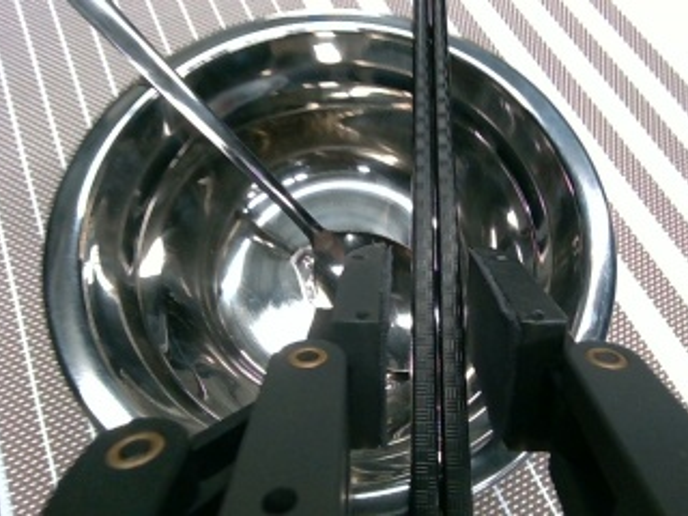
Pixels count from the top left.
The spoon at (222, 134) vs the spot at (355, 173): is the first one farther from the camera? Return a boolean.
false
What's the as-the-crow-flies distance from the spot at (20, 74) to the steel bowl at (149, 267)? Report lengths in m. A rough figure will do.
Just about 0.13 m.
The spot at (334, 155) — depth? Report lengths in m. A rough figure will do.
0.17 m from the camera.
